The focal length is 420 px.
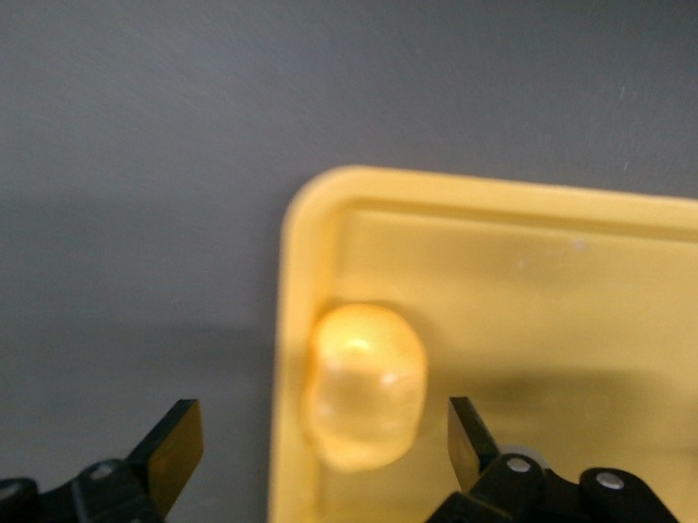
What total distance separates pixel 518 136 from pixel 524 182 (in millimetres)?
23

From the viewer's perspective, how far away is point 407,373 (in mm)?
205

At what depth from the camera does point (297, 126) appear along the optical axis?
0.703 ft

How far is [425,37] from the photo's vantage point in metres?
0.203

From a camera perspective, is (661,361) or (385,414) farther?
(661,361)

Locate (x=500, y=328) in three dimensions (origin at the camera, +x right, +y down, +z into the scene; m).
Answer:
(0.082, 0.035, 0.235)

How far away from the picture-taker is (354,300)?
233 mm

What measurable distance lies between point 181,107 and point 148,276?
93 millimetres

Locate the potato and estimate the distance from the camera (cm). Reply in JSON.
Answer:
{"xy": [365, 398], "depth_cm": 20.5}

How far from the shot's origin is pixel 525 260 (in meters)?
0.225

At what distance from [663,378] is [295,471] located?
0.721ft

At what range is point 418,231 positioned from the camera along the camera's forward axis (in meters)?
0.223

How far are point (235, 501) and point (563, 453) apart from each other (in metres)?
0.209

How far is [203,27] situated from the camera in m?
0.204

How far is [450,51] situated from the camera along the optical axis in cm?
20.4

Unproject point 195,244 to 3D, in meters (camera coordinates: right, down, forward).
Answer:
(-0.086, -0.012, 0.231)

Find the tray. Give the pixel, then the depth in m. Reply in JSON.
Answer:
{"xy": [524, 272], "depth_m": 0.227}

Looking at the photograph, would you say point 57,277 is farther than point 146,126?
Yes

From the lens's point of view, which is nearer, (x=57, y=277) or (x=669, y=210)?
(x=669, y=210)
